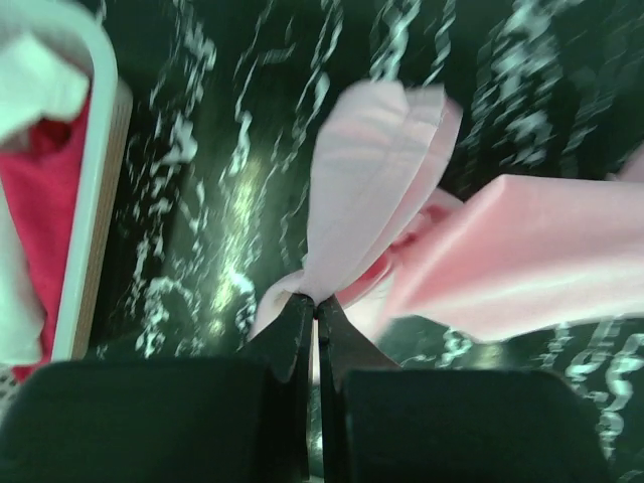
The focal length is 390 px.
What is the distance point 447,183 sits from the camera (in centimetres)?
34.8

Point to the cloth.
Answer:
(372,171)

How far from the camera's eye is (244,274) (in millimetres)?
376

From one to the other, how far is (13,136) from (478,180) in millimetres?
348

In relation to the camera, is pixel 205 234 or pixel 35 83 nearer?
pixel 35 83

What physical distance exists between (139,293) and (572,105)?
43.0 cm

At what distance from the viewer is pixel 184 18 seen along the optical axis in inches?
12.80

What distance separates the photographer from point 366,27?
32.2cm

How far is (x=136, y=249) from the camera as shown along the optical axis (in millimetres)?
374

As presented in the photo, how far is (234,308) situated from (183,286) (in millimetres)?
54

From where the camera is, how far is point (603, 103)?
1.074 feet

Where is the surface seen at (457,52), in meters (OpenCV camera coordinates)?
(0.111, -0.160, 0.323)

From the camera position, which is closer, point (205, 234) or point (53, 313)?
point (53, 313)

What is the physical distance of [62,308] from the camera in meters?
0.276

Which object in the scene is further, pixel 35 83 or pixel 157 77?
pixel 157 77

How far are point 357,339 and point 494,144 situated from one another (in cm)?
29.8

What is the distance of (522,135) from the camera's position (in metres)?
0.336

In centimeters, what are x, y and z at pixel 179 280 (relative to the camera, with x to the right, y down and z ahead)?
(-14.0, 3.4, 38.0)
